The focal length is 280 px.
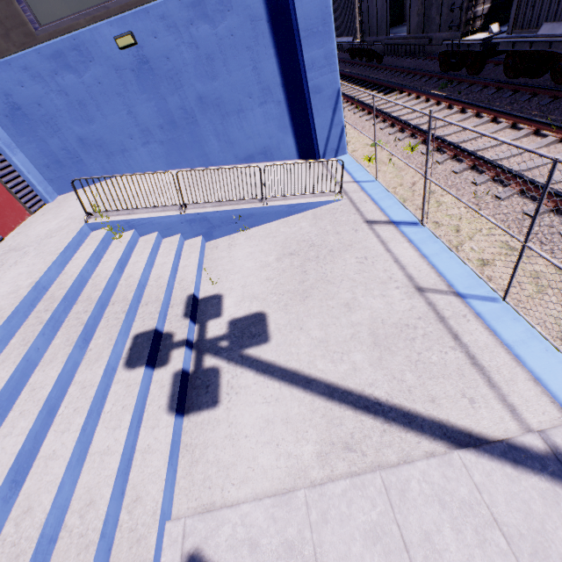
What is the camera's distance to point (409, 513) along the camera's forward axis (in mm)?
2666

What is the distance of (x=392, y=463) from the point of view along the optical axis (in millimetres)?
3066

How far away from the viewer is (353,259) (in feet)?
18.5

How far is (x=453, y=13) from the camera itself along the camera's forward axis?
1098cm

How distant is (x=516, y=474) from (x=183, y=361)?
4.31 m

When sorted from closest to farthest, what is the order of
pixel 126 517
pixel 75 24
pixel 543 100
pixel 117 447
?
pixel 126 517 → pixel 117 447 → pixel 75 24 → pixel 543 100

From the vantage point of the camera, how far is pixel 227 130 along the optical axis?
9.19 meters

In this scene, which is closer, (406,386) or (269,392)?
(406,386)

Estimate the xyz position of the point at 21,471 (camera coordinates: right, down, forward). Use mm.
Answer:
(-2989, 2200, 3236)

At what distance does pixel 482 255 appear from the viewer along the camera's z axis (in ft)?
16.1

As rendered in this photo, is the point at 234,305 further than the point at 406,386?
Yes

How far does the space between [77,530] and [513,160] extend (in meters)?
10.1

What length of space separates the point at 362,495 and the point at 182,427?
98.6 inches

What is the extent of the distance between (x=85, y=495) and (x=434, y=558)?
3.62m

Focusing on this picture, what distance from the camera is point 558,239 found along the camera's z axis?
4676mm

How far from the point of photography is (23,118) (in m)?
8.27

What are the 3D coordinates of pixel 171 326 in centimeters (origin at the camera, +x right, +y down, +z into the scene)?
(-205, 85, 526)

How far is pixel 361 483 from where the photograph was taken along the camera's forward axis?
2.93 metres

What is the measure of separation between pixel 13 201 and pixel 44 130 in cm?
234

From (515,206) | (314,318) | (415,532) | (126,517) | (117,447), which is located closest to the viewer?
(415,532)

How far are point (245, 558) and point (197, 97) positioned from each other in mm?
10325

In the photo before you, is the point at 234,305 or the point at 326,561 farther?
the point at 234,305

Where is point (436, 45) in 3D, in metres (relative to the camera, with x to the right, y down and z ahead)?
(6.84, -10.34, 12.33)
